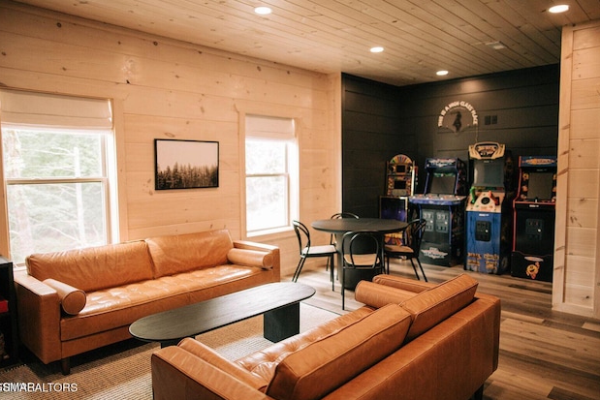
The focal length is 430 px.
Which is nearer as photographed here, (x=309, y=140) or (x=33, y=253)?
(x=33, y=253)

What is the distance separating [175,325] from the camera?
8.73ft

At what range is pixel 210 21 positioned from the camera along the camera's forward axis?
12.6ft

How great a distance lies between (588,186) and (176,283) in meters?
3.90

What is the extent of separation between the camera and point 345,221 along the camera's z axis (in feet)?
17.0

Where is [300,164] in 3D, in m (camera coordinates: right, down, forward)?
(0.01, -0.49, 5.77)

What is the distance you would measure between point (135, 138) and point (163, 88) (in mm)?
603

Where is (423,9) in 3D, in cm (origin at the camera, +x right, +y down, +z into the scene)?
(103, -160, 357)

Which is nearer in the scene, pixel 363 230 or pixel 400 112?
pixel 363 230

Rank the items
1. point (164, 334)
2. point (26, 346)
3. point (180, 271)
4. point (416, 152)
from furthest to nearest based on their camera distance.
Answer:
point (416, 152), point (180, 271), point (26, 346), point (164, 334)

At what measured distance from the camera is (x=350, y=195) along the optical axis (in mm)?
6165

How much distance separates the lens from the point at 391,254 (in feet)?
16.0

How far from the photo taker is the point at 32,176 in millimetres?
3640

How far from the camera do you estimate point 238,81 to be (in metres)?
4.99

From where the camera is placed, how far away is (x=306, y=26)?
401 cm

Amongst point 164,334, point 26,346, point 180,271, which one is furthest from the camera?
point 180,271

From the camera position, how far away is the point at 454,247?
615 cm

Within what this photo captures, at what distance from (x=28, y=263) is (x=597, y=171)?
16.3 ft

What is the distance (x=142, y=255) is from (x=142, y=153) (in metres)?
1.00

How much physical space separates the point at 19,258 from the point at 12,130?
42.1 inches

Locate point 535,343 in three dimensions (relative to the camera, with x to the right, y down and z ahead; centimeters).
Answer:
(191, 116, 346)

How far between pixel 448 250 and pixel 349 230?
2.16 m
